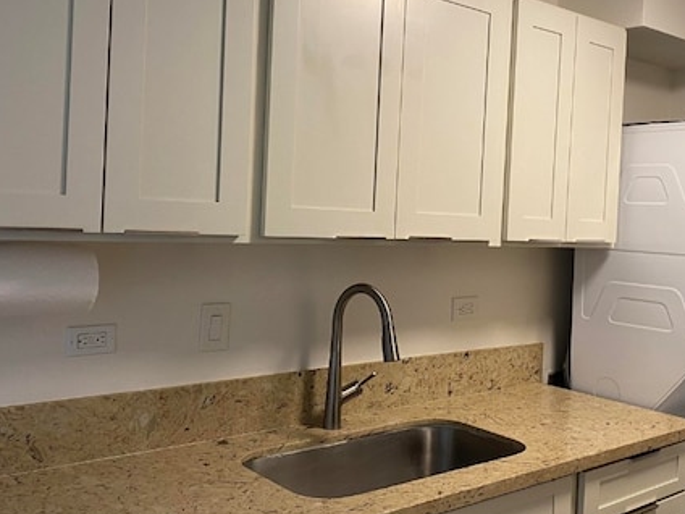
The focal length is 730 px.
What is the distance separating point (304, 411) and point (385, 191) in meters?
0.71

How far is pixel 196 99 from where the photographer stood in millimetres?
1563

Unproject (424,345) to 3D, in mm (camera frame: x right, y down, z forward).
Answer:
(274, 293, 2439)

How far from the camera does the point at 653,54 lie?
2846 mm

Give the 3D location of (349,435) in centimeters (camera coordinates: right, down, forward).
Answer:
(2, 50, 208)

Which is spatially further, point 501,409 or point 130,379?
point 501,409

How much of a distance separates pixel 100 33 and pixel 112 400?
0.86 meters

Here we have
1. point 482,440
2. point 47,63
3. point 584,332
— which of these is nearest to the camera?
point 47,63

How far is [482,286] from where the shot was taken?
2.61 metres

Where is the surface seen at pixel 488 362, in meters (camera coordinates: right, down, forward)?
(0.52, 0.38, 2.60)

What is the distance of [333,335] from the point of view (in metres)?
2.06

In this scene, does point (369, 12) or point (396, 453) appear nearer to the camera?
point (369, 12)

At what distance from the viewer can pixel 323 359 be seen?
221cm

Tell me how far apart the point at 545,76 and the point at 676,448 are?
1.23m

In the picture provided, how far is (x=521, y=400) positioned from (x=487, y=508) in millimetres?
809

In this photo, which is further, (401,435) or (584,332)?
(584,332)

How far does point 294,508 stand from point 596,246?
1447mm

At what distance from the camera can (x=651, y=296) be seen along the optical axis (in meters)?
2.43

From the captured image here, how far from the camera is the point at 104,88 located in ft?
4.77

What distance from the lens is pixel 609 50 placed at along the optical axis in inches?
93.6

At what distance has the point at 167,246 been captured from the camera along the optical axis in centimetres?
190

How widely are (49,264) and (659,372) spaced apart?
6.34ft

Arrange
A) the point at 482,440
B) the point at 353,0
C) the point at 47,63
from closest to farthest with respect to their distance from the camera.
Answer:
1. the point at 47,63
2. the point at 353,0
3. the point at 482,440
